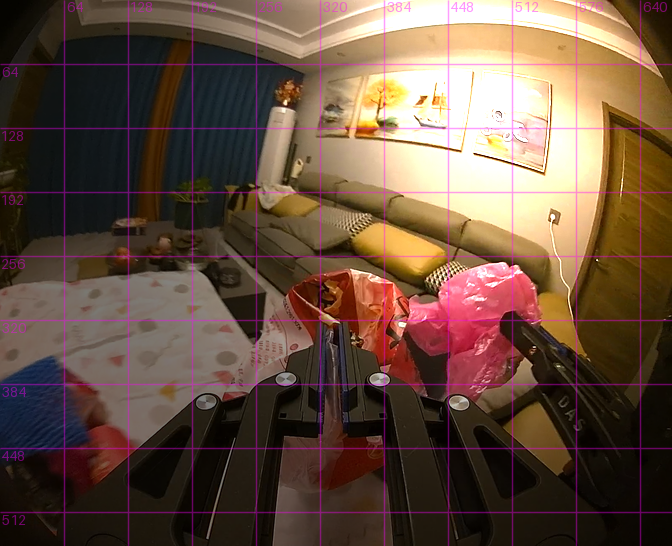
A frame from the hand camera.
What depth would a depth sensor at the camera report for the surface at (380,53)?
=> ~6 ft
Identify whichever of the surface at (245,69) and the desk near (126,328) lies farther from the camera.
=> The surface at (245,69)
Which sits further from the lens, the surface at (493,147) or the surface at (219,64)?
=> The surface at (219,64)
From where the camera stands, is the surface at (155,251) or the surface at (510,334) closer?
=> The surface at (510,334)
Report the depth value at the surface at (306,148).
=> ~10 ft
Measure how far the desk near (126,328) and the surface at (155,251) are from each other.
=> ~3 ft
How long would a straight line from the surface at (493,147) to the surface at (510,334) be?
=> ~6 ft
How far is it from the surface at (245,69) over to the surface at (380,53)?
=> ~6 ft
